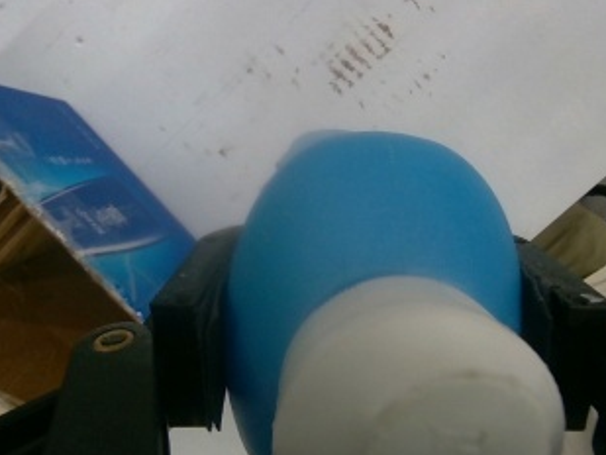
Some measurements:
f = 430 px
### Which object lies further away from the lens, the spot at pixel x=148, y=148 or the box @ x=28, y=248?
spot at pixel x=148, y=148

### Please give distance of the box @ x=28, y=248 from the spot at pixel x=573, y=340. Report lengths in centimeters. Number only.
36.3

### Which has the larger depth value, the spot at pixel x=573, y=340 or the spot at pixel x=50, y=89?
spot at pixel x=50, y=89

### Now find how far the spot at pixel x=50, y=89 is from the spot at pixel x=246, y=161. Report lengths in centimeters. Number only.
18.4

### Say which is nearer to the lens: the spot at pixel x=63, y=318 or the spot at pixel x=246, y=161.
spot at pixel x=63, y=318

